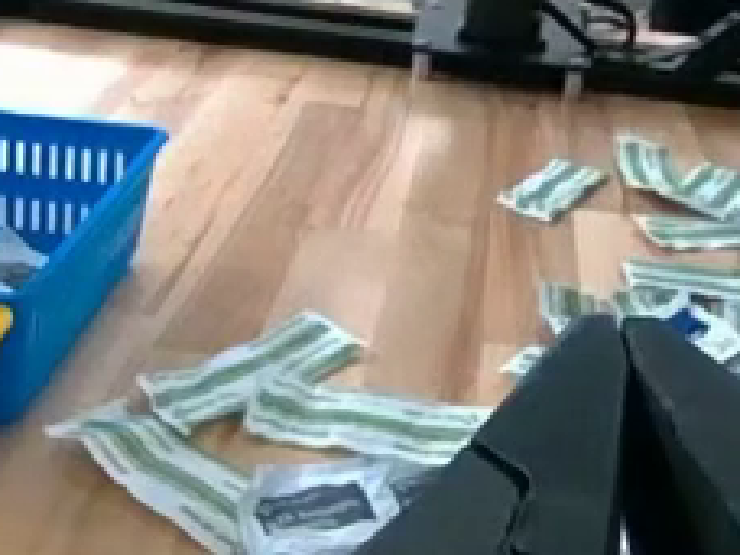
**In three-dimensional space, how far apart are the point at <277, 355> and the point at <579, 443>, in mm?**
Going straight from the point at <277, 355> to the point at <579, 443> covers 349 millimeters.

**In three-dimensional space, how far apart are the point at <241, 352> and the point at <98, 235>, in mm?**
Going straight from the point at <241, 352> to the point at <98, 235> covers 69 millimeters.

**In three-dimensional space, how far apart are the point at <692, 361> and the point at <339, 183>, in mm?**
Going straight from the point at <692, 361> to the point at <339, 183> covers 480 millimeters.

